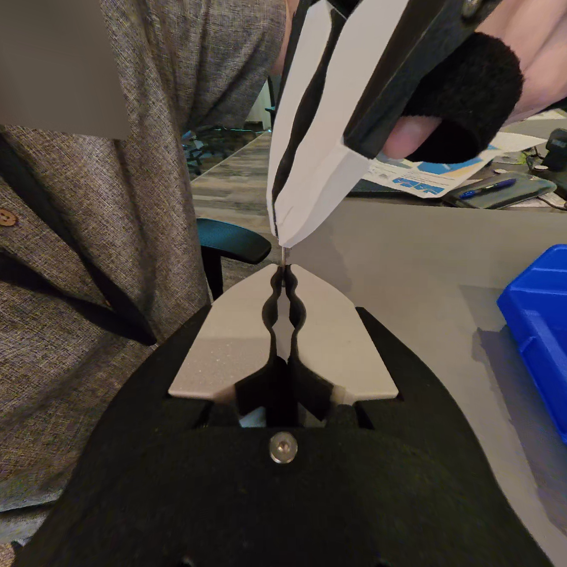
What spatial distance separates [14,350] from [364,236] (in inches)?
17.67

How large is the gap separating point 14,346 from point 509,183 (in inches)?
32.26

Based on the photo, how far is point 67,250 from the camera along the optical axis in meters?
0.19

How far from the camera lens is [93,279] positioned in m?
0.20

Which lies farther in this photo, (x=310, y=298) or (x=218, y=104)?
(x=218, y=104)

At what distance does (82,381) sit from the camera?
22.1cm

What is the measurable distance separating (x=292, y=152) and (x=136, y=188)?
0.20 metres

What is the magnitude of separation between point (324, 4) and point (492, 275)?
0.38 meters

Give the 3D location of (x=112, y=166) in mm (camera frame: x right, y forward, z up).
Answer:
(-144, 200, 99)

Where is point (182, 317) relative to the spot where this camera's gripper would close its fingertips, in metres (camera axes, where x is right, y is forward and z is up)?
(-0.122, 0.143, -0.049)

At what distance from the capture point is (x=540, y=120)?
2.967 feet

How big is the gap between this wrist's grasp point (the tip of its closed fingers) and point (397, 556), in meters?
0.12

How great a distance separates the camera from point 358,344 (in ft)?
0.26

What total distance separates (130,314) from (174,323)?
0.219 feet

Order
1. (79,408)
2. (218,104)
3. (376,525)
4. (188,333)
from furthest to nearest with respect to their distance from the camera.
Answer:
(218,104), (79,408), (188,333), (376,525)

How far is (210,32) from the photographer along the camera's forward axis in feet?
0.79

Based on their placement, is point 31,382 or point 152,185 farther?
point 152,185

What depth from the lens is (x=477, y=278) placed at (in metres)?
0.33

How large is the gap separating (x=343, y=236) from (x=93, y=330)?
1.255 ft

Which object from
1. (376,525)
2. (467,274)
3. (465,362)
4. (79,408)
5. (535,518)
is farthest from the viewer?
(467,274)

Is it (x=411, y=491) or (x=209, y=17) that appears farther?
(x=209, y=17)

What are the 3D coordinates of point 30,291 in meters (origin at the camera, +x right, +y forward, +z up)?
(-0.177, 0.166, -0.006)

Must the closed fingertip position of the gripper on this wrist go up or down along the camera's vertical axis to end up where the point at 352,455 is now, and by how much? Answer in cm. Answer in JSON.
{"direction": "down", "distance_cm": 4.3}

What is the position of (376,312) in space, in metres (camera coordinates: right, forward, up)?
(0.122, 0.311, -0.038)

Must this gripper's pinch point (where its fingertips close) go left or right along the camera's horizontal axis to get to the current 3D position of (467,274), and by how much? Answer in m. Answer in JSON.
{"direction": "right", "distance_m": 0.263}

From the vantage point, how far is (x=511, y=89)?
7.1 centimetres

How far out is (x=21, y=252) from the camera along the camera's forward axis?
165 mm
